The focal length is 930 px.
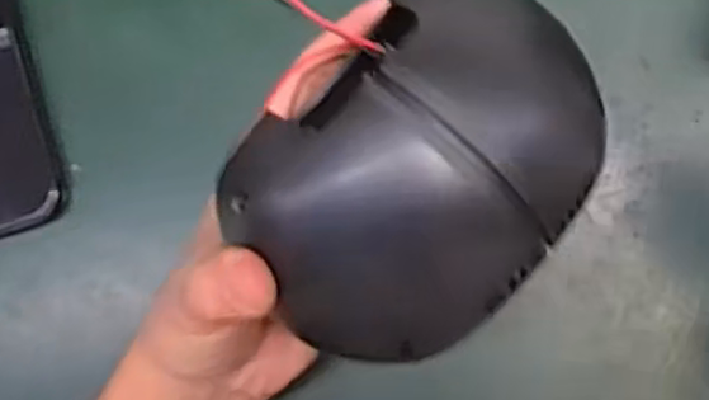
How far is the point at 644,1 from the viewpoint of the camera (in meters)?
0.393

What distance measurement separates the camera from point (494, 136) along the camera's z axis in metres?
0.253

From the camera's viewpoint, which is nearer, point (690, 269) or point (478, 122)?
point (478, 122)

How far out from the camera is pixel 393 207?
0.267 m

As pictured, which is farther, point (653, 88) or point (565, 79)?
point (653, 88)

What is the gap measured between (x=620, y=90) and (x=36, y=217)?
265 millimetres

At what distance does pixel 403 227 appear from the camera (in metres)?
0.269

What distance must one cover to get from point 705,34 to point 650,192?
0.235 feet

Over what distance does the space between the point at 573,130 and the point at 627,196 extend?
13.6 centimetres

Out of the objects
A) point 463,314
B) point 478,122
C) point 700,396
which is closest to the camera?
point 478,122

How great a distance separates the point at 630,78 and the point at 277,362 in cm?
19.1

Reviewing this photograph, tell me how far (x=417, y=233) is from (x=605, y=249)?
157mm

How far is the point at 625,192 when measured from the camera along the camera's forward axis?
39.5 centimetres

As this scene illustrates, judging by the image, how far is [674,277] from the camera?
1.286 ft

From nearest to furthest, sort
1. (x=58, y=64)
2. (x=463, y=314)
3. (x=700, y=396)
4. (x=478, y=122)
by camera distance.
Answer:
(x=478, y=122), (x=463, y=314), (x=700, y=396), (x=58, y=64)

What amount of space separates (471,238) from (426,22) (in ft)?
0.206

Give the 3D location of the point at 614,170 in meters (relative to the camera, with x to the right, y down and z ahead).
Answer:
(0.113, -0.013, 0.396)

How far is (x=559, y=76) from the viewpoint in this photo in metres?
0.275

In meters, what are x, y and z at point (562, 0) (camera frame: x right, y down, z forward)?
(0.091, -0.087, 0.398)

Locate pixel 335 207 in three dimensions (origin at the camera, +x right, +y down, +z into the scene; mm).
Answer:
(-5, 2, 274)

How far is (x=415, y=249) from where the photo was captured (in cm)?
27.1

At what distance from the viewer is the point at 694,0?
0.389m

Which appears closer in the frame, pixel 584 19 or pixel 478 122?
pixel 478 122
